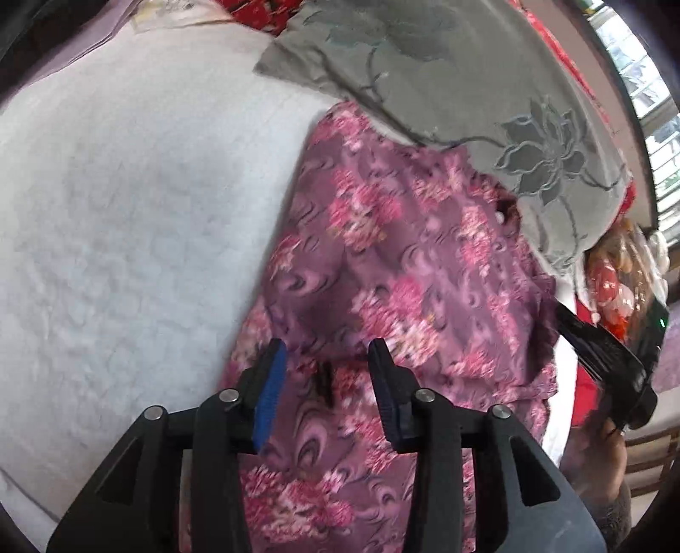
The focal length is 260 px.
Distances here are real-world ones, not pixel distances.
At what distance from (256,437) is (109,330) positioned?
91 millimetres

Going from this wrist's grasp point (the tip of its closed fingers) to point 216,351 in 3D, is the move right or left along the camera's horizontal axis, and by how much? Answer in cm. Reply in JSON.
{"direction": "left", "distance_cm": 5.5}

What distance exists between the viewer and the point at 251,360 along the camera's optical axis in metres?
0.113

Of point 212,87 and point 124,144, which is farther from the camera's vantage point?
point 212,87

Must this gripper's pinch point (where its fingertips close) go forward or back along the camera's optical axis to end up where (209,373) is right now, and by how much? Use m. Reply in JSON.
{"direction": "back", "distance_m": 0.021}

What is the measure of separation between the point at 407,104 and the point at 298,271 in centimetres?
21.9

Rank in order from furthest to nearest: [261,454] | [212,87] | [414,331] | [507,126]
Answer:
[507,126] → [212,87] → [414,331] → [261,454]

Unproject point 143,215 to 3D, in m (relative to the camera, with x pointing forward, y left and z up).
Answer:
(0.116, 0.104, 0.035)

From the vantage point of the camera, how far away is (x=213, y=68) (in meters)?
0.177

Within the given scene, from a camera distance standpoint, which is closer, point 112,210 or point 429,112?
point 112,210

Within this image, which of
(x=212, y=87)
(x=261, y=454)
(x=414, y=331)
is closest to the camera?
(x=261, y=454)

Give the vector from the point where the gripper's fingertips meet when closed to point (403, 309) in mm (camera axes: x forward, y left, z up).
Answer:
(2, -39, 18)

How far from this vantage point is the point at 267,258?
0.473 feet

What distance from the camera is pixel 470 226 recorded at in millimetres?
213

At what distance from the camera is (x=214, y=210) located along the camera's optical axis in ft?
0.453

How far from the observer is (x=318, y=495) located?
0.104m

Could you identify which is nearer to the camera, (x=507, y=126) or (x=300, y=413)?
(x=300, y=413)

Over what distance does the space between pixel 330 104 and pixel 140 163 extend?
0.614ft

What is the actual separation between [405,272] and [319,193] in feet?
0.236

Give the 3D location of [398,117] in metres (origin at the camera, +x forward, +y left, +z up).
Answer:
(0.226, -0.072, 0.166)

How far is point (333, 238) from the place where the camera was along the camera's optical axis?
14.9 cm

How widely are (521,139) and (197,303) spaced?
1.234 feet

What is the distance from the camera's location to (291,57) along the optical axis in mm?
192

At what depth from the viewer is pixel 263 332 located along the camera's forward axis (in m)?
0.121

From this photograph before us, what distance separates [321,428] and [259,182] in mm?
150

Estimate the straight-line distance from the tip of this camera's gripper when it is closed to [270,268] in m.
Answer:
0.050

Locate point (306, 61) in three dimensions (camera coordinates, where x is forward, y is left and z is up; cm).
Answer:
(19.5, 2.3, 21.8)
